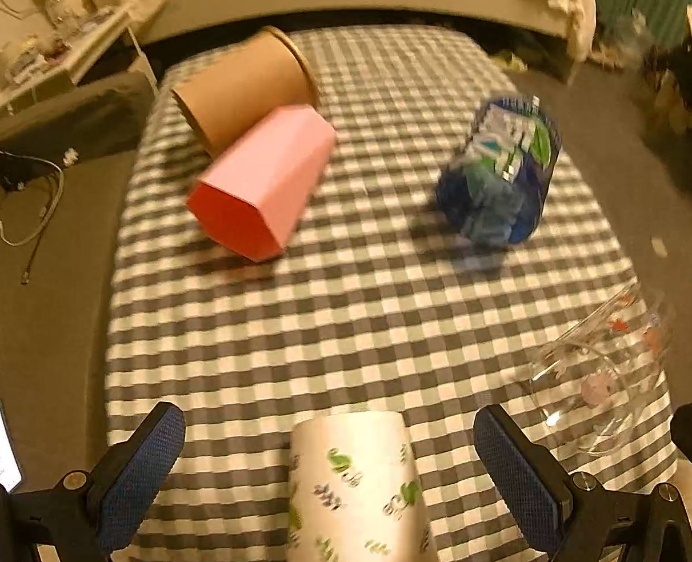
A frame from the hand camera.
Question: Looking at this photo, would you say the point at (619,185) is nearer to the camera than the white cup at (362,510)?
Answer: no

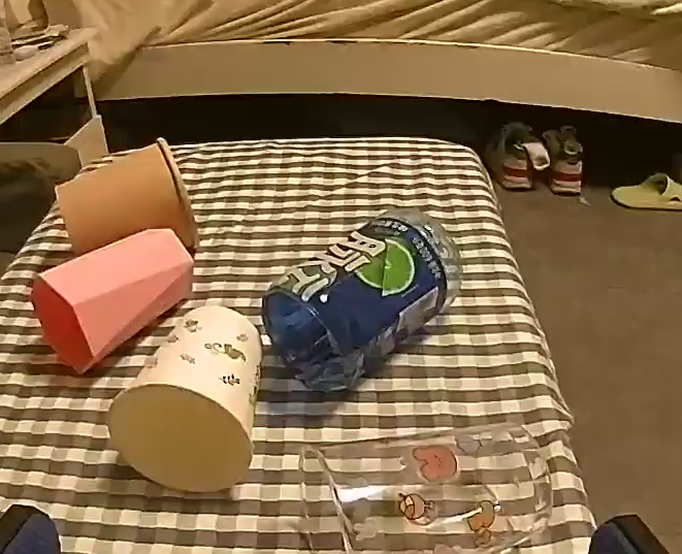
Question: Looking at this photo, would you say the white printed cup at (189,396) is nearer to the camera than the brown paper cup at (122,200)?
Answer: yes

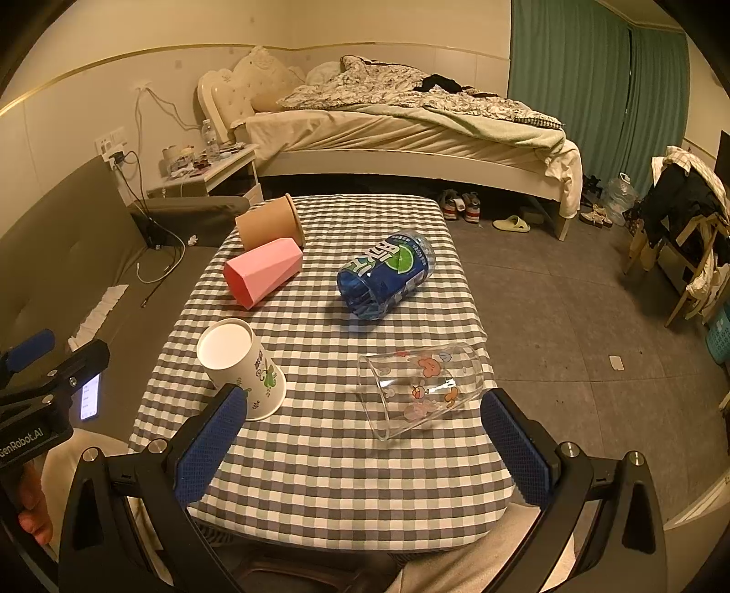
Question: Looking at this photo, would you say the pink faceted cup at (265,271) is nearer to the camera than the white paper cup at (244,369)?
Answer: no

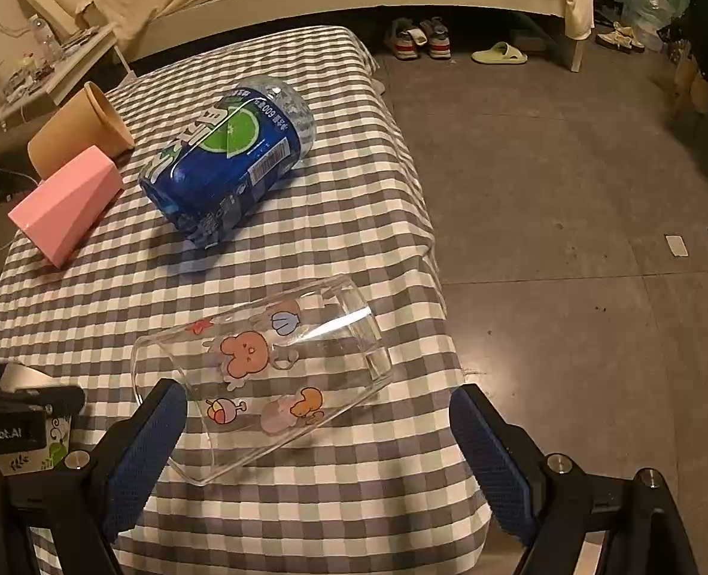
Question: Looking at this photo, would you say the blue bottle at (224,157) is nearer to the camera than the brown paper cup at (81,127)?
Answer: yes

